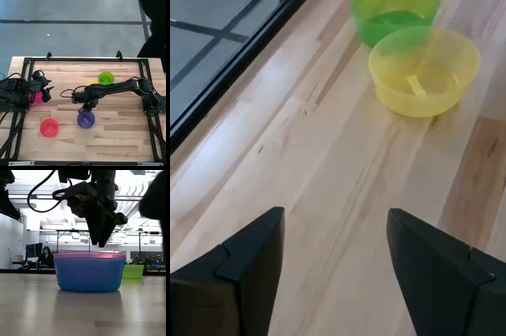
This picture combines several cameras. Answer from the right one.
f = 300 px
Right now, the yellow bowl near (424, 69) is 334 mm from the gripper tips.
